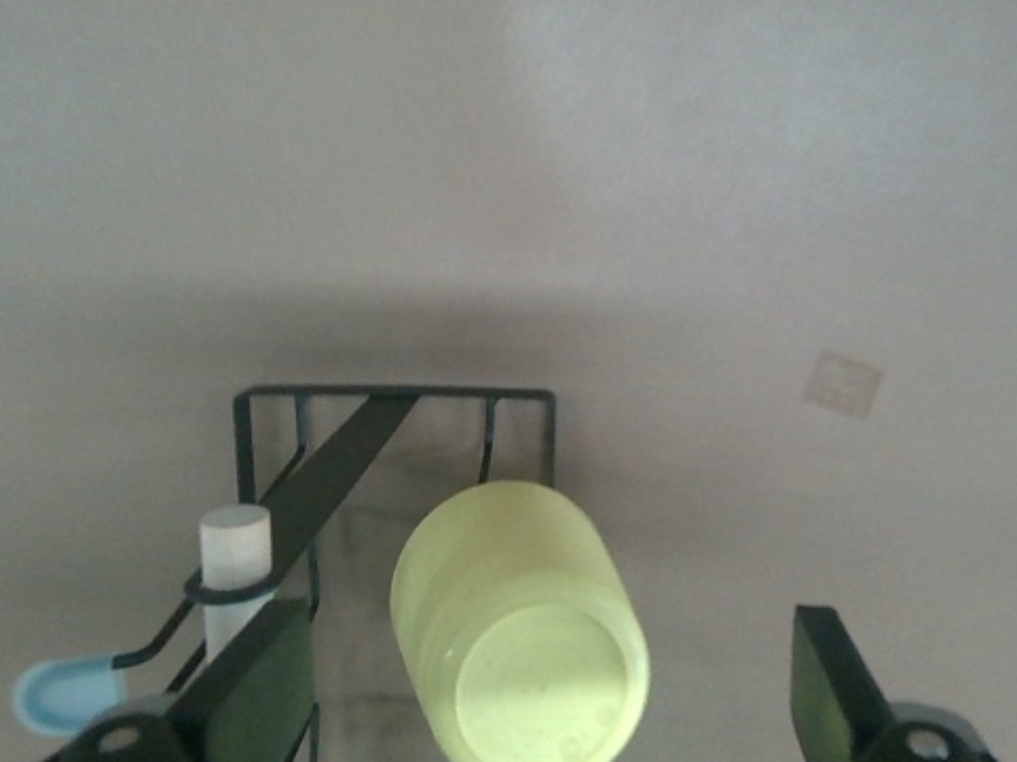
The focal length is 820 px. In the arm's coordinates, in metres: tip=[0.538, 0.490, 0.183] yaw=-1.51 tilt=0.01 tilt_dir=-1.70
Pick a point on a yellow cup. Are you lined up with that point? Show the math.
Yellow cup: at (527, 631)
Where the gripper would land: (578, 416)
Offset right in the picture ~ -0.009 m
Offset up in the picture ~ -0.020 m
Picture right, in the arm's axes = (cos(yaw), sin(yaw)) = (cos(-1.51), sin(-1.51)) = (0.061, -0.998)
Picture up, in the arm's axes = (-sin(yaw), cos(yaw)) = (0.998, 0.061)
Move = offset right * picture right + offset up * picture up = -0.009 * (0.061, -0.998) + (-0.020) * (0.998, 0.061) = (-0.021, 0.008) m
Target = tip + move = (0.538, 0.490) + (-0.021, 0.008) = (0.517, 0.498) m
Length of the move = sqrt((-0.021)**2 + 0.008**2) = 0.022 m
Lined up (within 0.02 m)? 0.022 >= 0.02, so no
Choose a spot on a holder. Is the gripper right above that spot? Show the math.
Holder: at (387, 418)
Where the gripper would land: (578, 416)
Offset right in the picture ~ -0.070 m
Offset up in the picture ~ 0.009 m
Picture right, in the arm's axes = (cos(yaw), sin(yaw)) = (cos(-1.51), sin(-1.51)) = (0.061, -0.998)
Picture up, in the arm's axes = (-sin(yaw), cos(yaw)) = (0.998, 0.061)
Move = offset right * picture right + offset up * picture up = -0.070 * (0.061, -0.998) + 0.009 * (0.998, 0.061) = (0.005, 0.070) m
Target = tip + move = (0.538, 0.490) + (0.005, 0.070) = (0.543, 0.560) m
Length of the move = sqrt(0.005**2 + 0.070**2) = 0.070 m
Lined up (within 0.02 m)? 0.070 >= 0.02, so no
